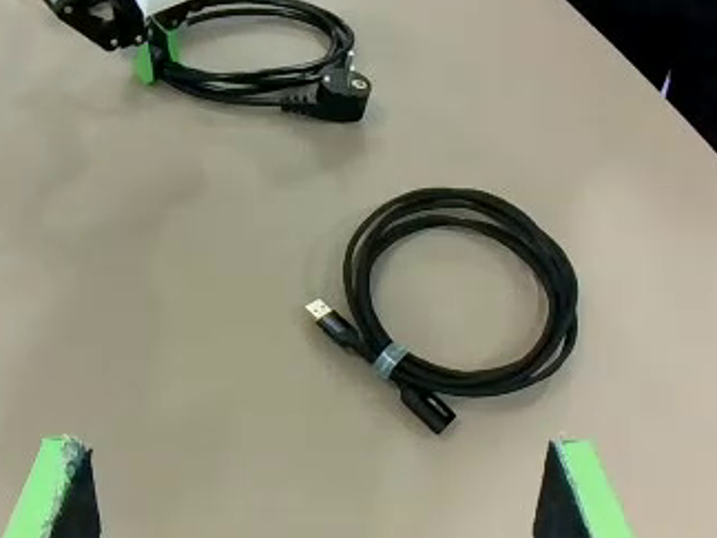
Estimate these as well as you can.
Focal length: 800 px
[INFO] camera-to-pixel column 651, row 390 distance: 49 centimeters
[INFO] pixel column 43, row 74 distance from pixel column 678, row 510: 53 centimeters
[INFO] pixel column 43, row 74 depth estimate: 55 centimeters
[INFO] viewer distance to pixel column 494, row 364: 48 centimeters
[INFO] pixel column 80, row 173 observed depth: 51 centimeters
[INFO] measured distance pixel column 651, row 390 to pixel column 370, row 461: 19 centimeters
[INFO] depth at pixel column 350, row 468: 43 centimeters
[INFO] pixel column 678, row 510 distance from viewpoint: 45 centimeters
